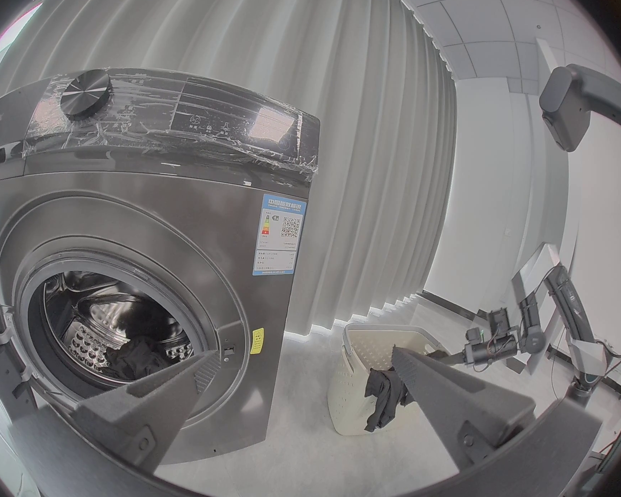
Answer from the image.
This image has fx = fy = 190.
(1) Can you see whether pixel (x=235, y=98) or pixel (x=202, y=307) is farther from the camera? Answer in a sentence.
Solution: Pixel (x=202, y=307) is deeper.
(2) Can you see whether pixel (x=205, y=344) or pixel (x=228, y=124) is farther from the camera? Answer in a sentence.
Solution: Pixel (x=205, y=344) is deeper.
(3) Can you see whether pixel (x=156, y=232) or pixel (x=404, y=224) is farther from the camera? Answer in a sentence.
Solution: Pixel (x=404, y=224) is deeper.
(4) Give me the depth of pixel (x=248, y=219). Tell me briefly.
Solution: Depth: 22.1 cm.
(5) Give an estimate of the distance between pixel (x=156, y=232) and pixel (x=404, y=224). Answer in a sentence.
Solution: I get 147.9 cm.
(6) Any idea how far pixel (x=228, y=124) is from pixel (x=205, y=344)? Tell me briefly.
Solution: Roughly 29.6 cm in a straight line.
